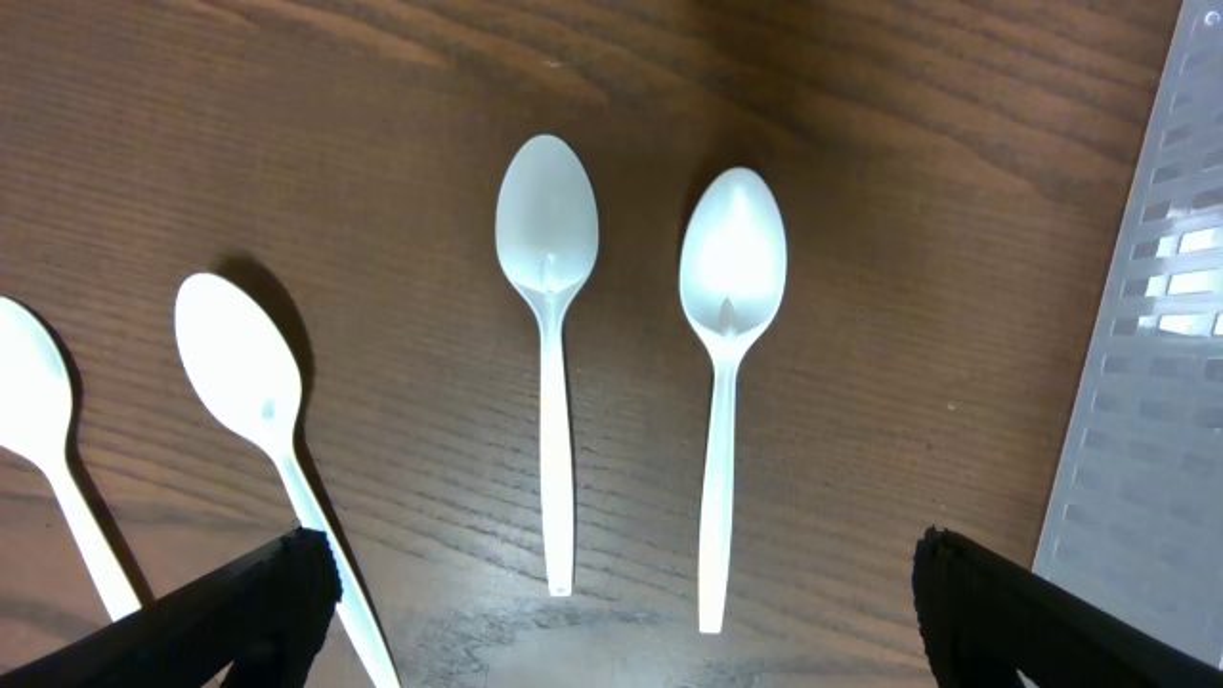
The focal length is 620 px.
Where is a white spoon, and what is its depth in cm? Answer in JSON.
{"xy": [545, 201], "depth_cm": 22.3}
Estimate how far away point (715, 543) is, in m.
0.232
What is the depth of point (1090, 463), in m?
0.221
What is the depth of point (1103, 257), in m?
0.230
